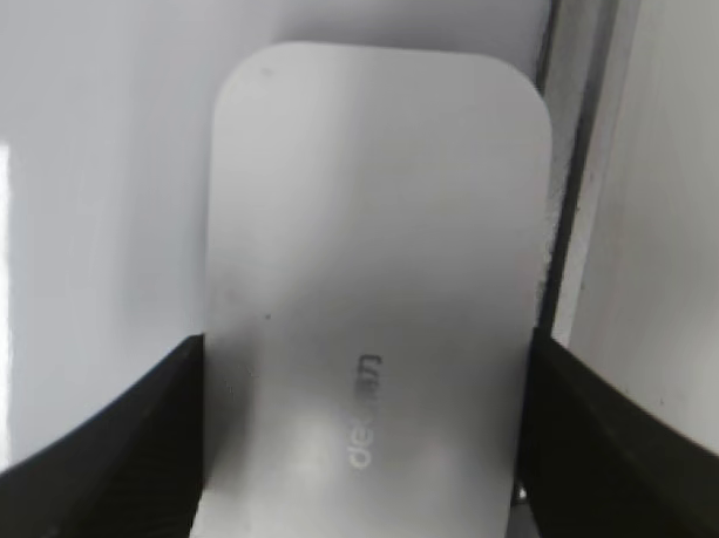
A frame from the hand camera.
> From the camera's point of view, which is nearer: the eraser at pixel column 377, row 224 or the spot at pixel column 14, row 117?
The eraser at pixel column 377, row 224.
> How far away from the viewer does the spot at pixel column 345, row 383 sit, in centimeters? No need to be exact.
11 cm.
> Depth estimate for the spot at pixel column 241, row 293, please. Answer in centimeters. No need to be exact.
10 cm.
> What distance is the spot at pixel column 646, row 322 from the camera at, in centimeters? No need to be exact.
15 cm.
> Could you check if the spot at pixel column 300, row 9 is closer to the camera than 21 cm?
Yes.
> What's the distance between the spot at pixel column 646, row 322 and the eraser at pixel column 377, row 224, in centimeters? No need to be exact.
9 cm.
